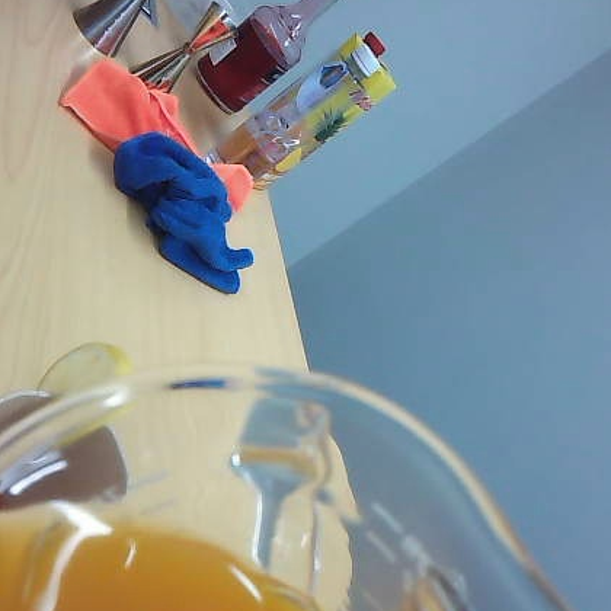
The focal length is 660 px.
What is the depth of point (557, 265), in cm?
186.1
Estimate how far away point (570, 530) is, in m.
1.521
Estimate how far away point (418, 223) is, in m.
2.285
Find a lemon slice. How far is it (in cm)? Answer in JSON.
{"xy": [92, 364], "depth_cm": 29.7}
